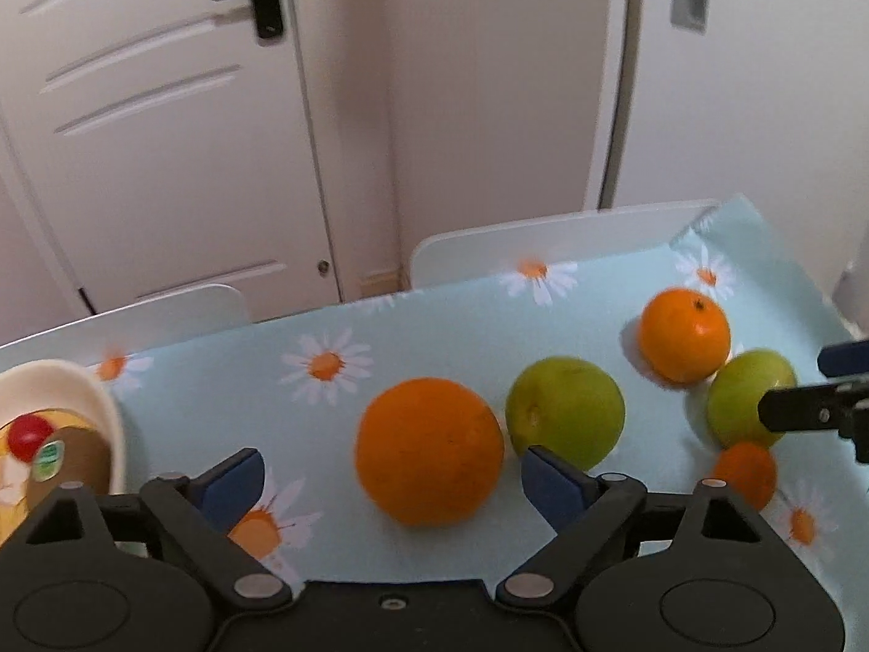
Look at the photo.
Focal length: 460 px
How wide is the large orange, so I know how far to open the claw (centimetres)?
approx. 6.0 cm
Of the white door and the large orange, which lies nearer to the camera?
the large orange
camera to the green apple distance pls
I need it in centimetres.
approx. 17.5 cm
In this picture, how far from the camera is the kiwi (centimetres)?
approx. 16.8 cm
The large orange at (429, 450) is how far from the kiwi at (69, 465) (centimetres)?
approx. 16.3 cm
